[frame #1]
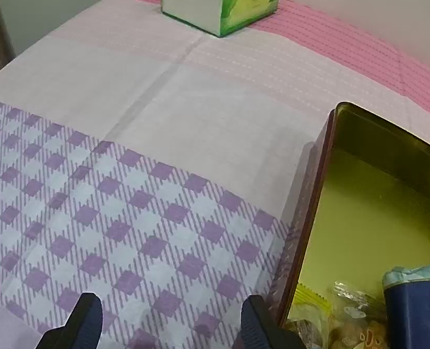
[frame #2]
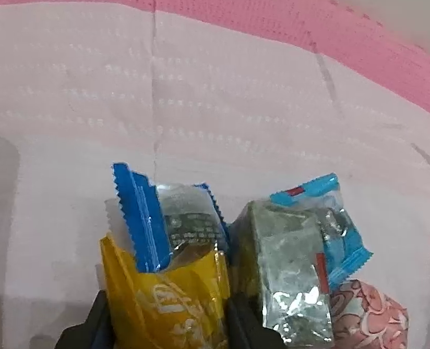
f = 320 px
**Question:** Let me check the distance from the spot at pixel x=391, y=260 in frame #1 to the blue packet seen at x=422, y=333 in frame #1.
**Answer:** 7.3 centimetres.

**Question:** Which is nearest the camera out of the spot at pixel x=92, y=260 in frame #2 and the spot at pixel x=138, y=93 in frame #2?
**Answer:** The spot at pixel x=92, y=260 in frame #2.

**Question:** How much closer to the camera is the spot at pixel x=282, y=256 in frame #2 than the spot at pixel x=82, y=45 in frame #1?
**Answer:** 18.9 centimetres.

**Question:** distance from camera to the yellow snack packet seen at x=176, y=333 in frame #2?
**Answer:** 8.6 centimetres.

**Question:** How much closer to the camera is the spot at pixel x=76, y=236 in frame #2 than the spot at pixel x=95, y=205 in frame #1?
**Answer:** 7.5 centimetres.

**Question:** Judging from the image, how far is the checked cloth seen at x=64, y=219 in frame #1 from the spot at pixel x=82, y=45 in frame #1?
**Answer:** 21.6 centimetres.

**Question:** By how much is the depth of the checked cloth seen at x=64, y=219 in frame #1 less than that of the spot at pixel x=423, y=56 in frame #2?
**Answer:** 19.6 centimetres.

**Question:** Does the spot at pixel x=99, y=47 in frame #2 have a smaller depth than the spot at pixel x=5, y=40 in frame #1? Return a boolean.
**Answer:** True

